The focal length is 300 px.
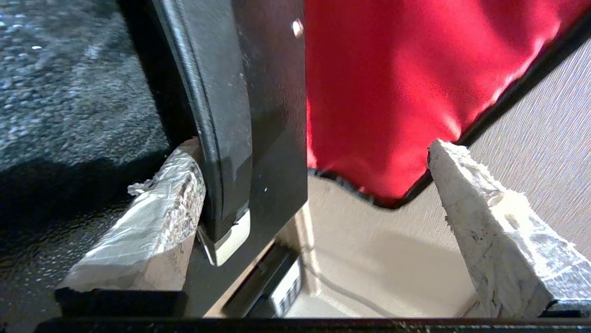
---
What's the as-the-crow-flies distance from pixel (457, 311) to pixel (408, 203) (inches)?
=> Approx. 8.8 inches
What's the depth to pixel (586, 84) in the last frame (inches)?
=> Approx. 6.9 inches
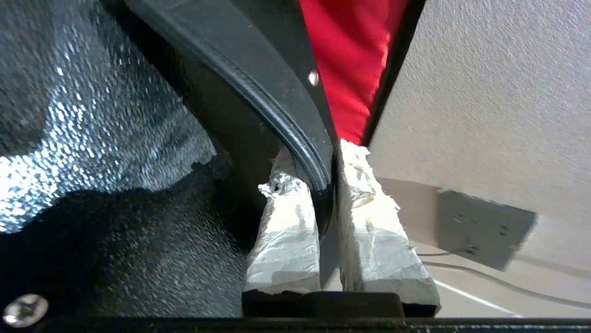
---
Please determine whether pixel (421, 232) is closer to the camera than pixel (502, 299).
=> Yes
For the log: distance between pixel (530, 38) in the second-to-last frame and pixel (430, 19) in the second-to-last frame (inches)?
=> Approx. 2.3 inches
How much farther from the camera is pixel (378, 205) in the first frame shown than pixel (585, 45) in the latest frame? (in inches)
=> 8.1 inches
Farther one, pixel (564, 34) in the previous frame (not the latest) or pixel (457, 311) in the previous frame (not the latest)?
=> Pixel (457, 311) in the previous frame (not the latest)
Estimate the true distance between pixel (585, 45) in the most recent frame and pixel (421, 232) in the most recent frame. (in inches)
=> Approx. 11.9 inches
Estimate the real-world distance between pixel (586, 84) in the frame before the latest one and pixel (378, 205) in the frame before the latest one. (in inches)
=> Approx. 8.9 inches
